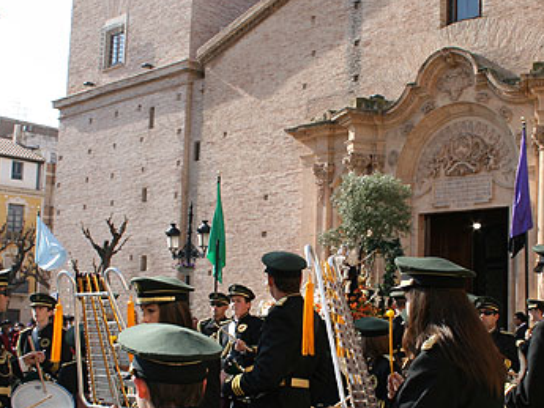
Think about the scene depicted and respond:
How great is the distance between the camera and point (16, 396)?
5.99 metres

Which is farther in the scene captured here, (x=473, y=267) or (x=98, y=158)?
(x=98, y=158)

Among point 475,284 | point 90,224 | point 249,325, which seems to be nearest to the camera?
point 249,325

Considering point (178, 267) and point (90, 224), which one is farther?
point (90, 224)

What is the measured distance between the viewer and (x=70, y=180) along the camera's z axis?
108ft

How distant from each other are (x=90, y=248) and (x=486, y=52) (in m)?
17.1

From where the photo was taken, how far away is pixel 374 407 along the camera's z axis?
4307 millimetres

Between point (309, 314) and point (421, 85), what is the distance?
17827mm

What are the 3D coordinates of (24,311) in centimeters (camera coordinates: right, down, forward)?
(-1521, 664, 5058)

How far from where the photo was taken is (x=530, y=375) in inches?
161

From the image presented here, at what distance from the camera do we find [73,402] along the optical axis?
246 inches

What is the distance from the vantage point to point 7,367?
240 inches

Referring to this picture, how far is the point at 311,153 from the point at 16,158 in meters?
31.5

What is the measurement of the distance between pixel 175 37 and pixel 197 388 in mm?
27914

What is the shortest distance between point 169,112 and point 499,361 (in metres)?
26.8

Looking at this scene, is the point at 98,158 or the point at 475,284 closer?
the point at 475,284

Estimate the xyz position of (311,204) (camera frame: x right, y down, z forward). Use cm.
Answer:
(119, 1, 2442)

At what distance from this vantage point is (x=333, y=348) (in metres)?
4.38

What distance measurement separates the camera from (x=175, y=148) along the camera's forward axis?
29.0 m

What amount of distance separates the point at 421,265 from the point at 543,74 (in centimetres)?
1718

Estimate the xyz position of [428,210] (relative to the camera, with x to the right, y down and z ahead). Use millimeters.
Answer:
(4329, 173, 22262)

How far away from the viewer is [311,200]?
2446 centimetres

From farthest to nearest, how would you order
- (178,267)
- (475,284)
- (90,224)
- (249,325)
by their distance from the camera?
(90,224), (178,267), (475,284), (249,325)
